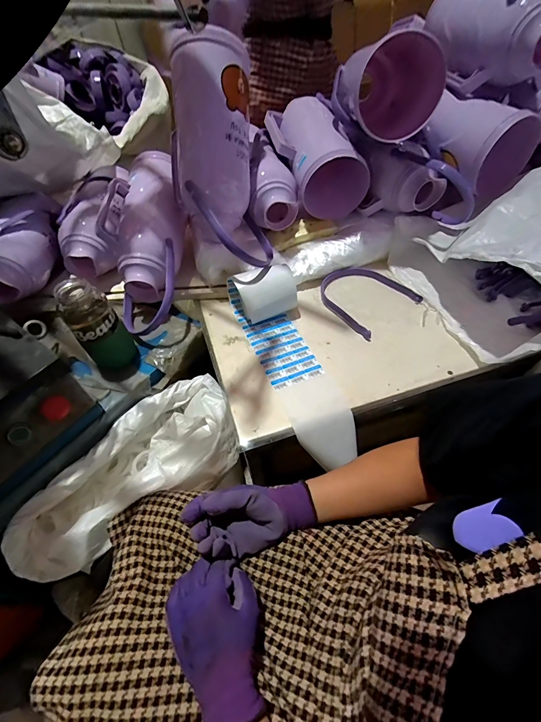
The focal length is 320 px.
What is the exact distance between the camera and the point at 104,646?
359 millimetres

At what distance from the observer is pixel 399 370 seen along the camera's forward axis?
2.063 feet

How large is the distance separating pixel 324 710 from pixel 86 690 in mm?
248

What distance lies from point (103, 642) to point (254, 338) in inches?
20.03

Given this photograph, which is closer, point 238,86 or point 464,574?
point 464,574

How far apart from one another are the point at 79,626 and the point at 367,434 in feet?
2.500

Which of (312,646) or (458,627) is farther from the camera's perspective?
(312,646)

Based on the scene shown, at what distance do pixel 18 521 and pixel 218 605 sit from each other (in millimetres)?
382

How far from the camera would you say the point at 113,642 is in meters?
0.361

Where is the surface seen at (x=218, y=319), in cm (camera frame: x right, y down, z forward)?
(-11.8, -9.4, 71.7)

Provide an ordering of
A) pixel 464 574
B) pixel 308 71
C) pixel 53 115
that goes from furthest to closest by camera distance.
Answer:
pixel 308 71, pixel 53 115, pixel 464 574

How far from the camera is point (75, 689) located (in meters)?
0.338

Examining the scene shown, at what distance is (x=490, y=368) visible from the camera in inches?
23.75

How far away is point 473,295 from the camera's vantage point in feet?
2.584

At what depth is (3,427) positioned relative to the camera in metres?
0.490

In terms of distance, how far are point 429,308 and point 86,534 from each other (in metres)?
0.812

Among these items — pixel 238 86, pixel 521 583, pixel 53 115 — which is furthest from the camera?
pixel 53 115

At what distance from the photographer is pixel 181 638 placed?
1.162ft

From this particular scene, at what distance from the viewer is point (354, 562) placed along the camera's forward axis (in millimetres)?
426

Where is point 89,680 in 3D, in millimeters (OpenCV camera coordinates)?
(-192, 337, 341)

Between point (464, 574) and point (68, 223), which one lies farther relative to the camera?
point (68, 223)

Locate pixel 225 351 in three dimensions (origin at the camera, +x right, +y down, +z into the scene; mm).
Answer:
(-94, -20, 661)

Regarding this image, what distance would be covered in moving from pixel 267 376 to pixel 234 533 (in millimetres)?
276
